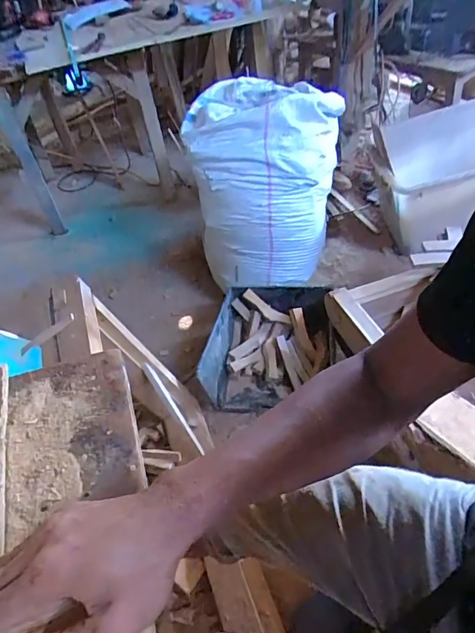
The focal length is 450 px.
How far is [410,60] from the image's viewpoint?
1.924m

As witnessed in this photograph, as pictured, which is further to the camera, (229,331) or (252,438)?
(229,331)

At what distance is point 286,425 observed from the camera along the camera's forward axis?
398 mm

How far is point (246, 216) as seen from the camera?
1.407m

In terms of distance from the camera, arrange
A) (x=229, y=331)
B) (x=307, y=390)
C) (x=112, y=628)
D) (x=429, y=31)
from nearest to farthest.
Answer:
1. (x=112, y=628)
2. (x=307, y=390)
3. (x=229, y=331)
4. (x=429, y=31)

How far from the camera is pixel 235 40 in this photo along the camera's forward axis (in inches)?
91.50

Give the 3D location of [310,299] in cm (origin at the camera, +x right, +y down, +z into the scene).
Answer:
(24.1, -5.5, 148.2)

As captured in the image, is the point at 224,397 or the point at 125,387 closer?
the point at 125,387

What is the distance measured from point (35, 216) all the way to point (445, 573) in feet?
6.848

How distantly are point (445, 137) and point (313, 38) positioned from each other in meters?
1.012

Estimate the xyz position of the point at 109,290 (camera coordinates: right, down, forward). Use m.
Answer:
(-0.539, -0.109, 1.892)

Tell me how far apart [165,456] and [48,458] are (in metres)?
0.814

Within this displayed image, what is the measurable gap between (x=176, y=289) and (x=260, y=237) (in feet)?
1.514

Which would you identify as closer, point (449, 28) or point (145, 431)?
point (145, 431)

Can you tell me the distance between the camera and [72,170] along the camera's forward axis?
235.3cm

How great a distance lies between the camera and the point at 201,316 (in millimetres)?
1803

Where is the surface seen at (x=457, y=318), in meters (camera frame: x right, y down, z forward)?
(0.183, 0.002, 0.375)

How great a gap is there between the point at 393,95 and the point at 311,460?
2.100m

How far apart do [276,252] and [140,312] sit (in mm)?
619

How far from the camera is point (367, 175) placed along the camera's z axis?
2.055 m

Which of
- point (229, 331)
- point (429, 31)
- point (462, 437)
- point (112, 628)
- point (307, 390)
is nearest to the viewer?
point (112, 628)

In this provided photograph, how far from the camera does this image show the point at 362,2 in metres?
1.395

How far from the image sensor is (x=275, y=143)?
4.157 ft
